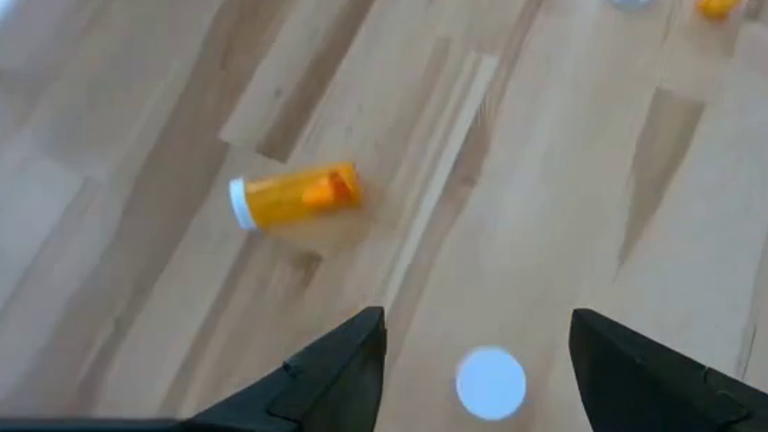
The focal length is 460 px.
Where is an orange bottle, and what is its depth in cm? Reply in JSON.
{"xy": [292, 197], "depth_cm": 23.9}
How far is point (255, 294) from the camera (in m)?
0.245
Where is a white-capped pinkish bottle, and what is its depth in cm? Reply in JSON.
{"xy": [492, 385], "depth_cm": 17.3}
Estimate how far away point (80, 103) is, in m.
0.270
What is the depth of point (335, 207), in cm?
25.7
